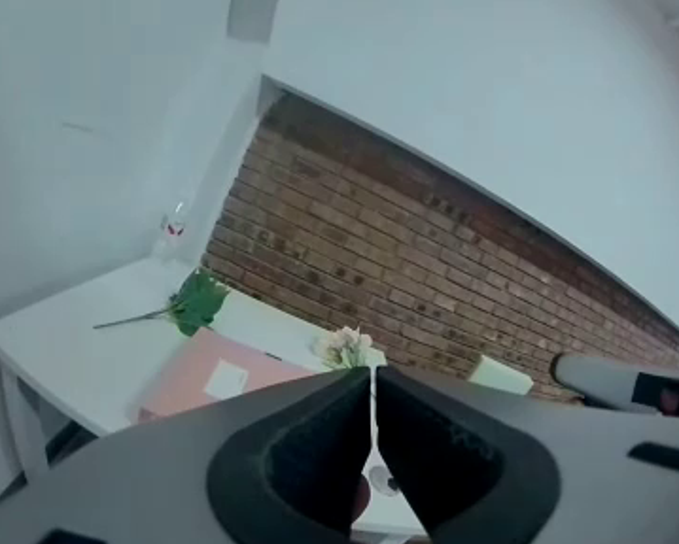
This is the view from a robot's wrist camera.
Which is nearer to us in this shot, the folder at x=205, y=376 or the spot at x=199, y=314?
the folder at x=205, y=376
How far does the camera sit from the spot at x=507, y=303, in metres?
1.189 m
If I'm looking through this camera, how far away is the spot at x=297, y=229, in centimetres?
106.8 cm
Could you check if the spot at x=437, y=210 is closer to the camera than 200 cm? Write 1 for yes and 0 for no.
1
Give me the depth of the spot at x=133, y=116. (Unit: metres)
0.561 m
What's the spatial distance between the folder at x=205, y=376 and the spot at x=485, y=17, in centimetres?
134.6 cm
